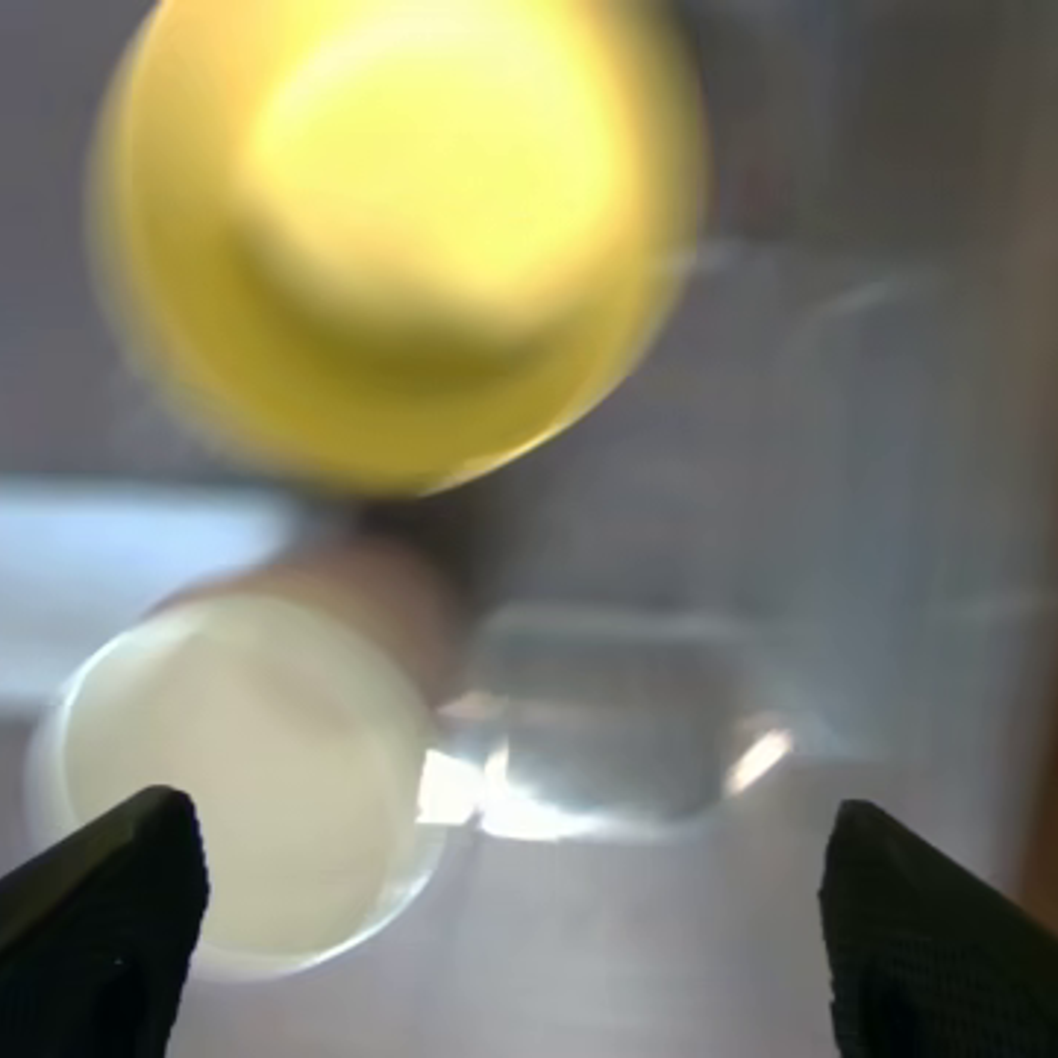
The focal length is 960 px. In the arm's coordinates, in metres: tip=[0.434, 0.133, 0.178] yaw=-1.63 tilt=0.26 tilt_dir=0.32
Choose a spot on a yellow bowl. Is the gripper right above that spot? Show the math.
Yellow bowl: pixel (401, 180)
Spot straight below the gripper: (565, 525)
Error right in the picture ≈ -0.043 m
Error up in the picture ≈ 0.093 m
Picture right, in the arm's axes = (cos(yaw), sin(yaw)) = (cos(-1.63), sin(-1.63)) = (-0.059, -0.998)
Picture up, in the arm's axes = (-sin(yaw), cos(yaw)) = (0.998, -0.059)
Move = error right × picture right + error up × picture up = -0.043 × (-0.059, -0.998) + 0.093 × (0.998, -0.059) = (0.095, 0.037) m
Goal = tip + move = (0.434, 0.133) + (0.095, 0.037) = (0.529, 0.170) m
Distance to move = √(0.095² + 0.037²) = 0.102 m
Lined up (within 0.02 m)? 0.102 ≥ 0.02, so no
